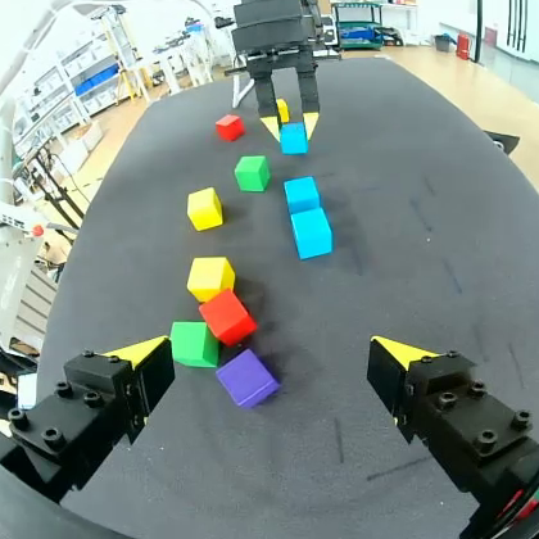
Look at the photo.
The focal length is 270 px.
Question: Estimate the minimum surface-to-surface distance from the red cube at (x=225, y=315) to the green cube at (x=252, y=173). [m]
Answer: 0.143 metres.

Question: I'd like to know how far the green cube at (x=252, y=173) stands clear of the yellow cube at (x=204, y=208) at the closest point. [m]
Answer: 0.032 metres.

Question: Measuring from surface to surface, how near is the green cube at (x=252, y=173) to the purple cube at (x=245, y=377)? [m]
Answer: 0.189 metres.

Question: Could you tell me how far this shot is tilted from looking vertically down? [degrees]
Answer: 33 deg.

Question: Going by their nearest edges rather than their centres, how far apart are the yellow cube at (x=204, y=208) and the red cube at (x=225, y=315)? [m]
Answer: 0.102 metres.

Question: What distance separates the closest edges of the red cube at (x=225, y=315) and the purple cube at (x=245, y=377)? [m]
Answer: 0.021 metres.

